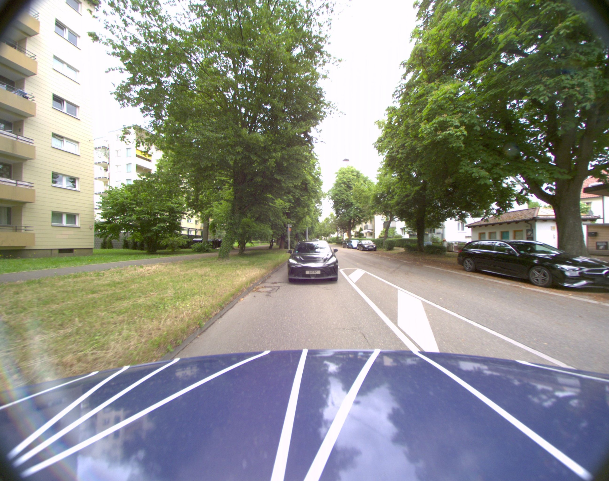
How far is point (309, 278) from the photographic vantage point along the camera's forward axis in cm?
764

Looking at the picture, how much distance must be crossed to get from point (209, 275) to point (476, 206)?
1597 cm

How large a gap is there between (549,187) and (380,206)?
11.4 metres

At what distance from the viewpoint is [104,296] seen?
4.96 meters

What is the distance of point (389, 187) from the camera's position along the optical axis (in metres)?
16.6

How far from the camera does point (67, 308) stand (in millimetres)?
4090

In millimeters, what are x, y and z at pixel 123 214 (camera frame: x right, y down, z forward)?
(-13997, -2159, 16411)

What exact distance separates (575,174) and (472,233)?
16.4 metres

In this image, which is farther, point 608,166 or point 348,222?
point 348,222

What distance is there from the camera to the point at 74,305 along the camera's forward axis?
14.0ft

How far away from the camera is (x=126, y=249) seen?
868 inches

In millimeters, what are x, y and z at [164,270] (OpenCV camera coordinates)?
(-6202, 1197, 9360)

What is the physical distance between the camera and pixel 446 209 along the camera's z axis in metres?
16.6

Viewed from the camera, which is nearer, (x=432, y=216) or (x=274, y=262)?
(x=274, y=262)

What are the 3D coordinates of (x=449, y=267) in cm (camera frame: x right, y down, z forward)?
(777, 135, 1158)

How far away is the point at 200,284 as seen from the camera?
6.49 meters

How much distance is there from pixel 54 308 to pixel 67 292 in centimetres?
178

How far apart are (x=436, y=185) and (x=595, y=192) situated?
22.8ft

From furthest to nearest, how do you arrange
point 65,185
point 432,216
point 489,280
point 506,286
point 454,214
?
point 432,216, point 454,214, point 65,185, point 489,280, point 506,286

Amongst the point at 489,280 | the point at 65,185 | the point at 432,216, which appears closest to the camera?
the point at 489,280

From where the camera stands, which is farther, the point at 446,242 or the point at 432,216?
the point at 446,242

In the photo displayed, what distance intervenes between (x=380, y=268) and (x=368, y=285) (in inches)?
184

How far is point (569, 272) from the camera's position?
5.95 metres
